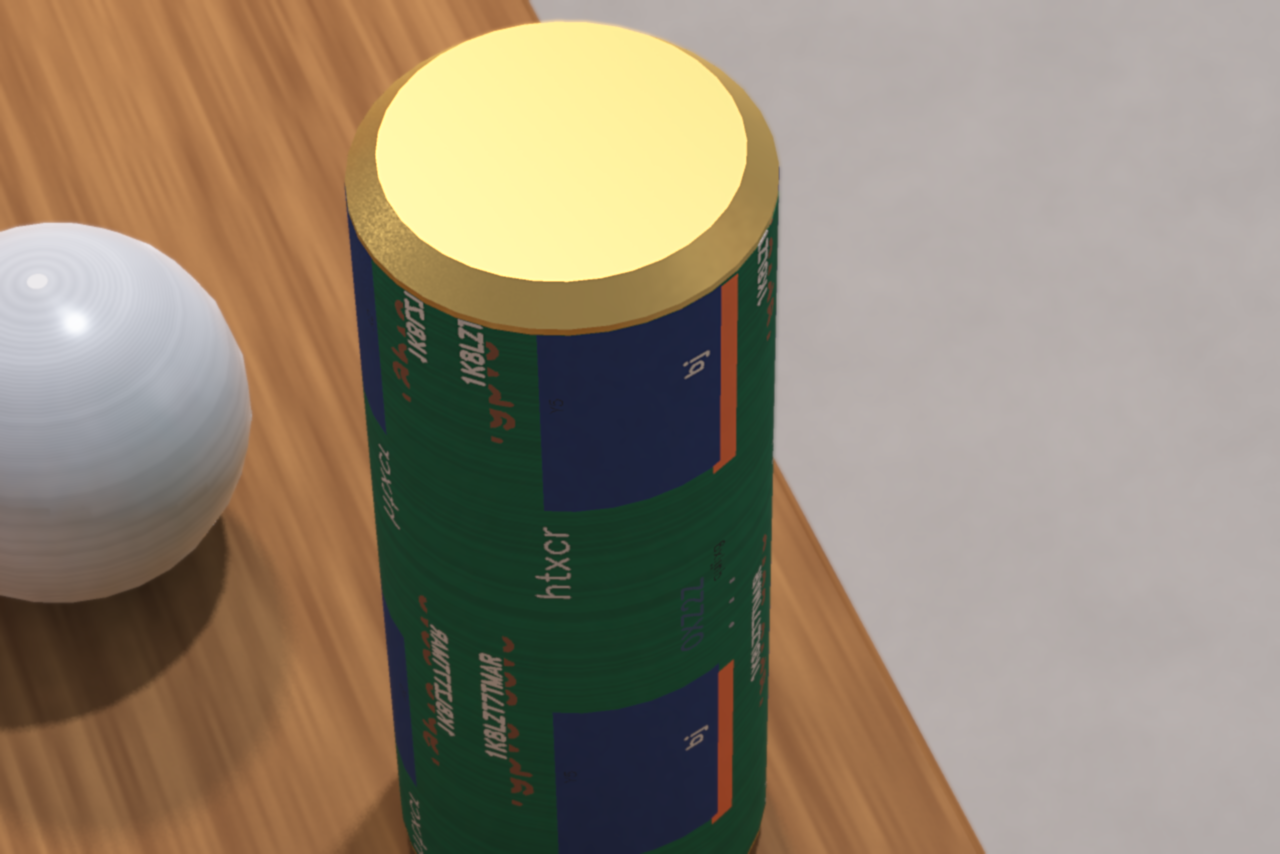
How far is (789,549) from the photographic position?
2.034 feet

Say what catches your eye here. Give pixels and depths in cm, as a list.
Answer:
- can (571,439): 48.7 cm

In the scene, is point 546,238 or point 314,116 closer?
point 546,238

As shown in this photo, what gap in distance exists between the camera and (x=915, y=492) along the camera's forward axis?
1422 millimetres

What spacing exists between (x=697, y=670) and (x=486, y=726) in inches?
1.15

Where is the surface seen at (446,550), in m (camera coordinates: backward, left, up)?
(-0.511, 0.025, -0.016)

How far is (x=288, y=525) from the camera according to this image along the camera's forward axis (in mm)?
624

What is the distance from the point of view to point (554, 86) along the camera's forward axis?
1.623ft

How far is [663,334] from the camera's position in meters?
0.48

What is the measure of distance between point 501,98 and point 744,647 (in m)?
0.09

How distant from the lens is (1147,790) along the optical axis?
1334 millimetres

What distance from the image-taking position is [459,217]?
1.575 feet

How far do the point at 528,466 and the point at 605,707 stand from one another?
0.05m

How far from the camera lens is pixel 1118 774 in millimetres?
1339

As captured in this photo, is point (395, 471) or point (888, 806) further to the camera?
point (888, 806)

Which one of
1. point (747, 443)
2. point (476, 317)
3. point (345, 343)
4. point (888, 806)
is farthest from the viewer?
point (345, 343)

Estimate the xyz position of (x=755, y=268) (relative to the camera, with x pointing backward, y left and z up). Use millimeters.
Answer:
(-485, -14, 19)
